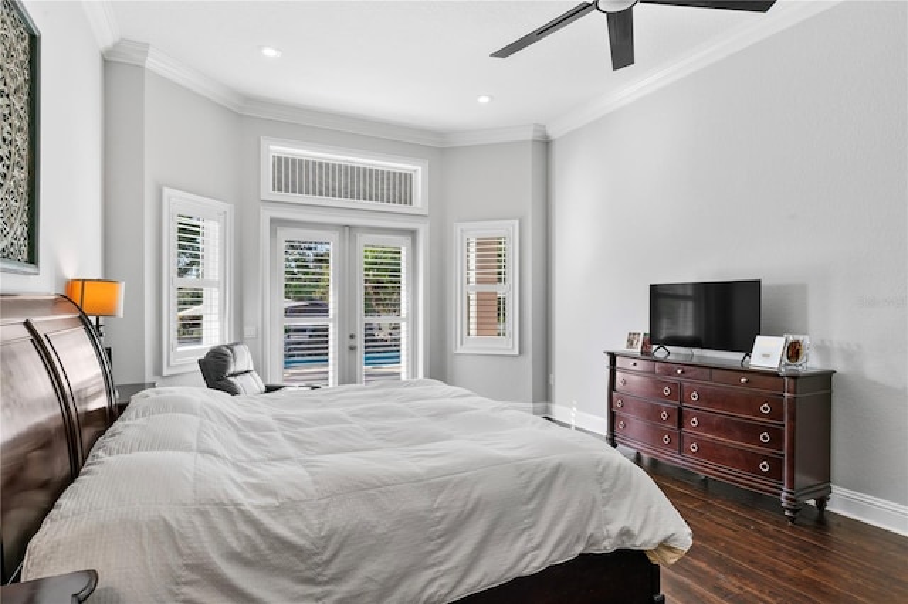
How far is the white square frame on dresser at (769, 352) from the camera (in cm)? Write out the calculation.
Endpoints: (749, 354), (783, 354)
Real size ≈ 21.7 cm
Size in pixels = 783 - 749 = 34 px
Focal length ≈ 510 px
Distance from the camera = focal length × real size / size in pixels = 510 × 21.7 / 34 = 325.5 cm
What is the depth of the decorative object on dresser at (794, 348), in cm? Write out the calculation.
Endpoints: (796, 334), (796, 367)
Real size ≈ 20.7 cm
Size in pixels = 367 - 334 = 33 px
Distance from the camera = focal length × real size / size in pixels = 510 × 20.7 / 33 = 319.9 cm
